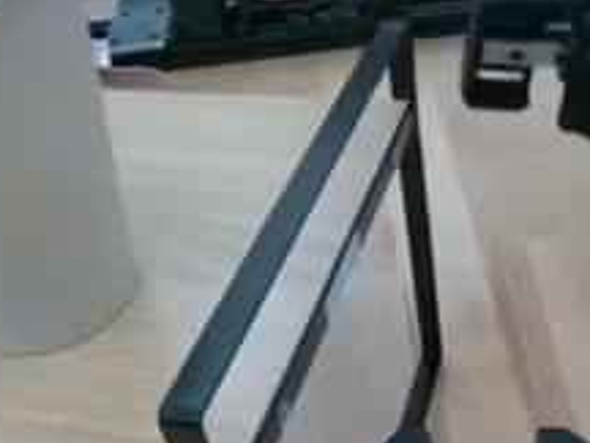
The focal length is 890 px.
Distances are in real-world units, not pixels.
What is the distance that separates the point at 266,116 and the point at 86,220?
134 mm

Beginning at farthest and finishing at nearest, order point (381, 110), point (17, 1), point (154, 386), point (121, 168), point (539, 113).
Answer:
point (539, 113), point (121, 168), point (381, 110), point (154, 386), point (17, 1)

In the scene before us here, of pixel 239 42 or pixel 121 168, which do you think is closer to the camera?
pixel 121 168

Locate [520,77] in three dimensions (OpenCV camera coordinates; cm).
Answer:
(10.1, -6.4, 39.6)

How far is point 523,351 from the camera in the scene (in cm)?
44.6

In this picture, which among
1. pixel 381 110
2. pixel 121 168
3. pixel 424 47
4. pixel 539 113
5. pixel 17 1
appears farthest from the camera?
pixel 424 47

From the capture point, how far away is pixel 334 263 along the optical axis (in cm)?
28.6

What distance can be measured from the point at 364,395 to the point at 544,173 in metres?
0.223

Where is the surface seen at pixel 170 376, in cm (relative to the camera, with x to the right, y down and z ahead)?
(-3.5, 4.4, 25.5)

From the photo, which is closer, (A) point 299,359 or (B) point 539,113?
(A) point 299,359

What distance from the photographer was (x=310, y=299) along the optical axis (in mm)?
274

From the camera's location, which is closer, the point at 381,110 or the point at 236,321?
the point at 236,321

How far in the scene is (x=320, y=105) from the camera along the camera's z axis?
0.374m

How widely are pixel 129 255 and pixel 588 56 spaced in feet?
0.686

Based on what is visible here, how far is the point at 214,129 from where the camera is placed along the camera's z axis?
1.216ft

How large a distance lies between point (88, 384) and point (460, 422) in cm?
21.5

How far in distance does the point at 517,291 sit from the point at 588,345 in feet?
0.188

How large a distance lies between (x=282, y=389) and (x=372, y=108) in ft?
0.340

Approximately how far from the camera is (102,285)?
27.0cm

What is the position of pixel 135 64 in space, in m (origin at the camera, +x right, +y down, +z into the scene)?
(-0.130, -0.128, 0.774)

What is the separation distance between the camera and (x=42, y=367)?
26.7 cm

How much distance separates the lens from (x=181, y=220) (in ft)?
1.045

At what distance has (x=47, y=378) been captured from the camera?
262mm
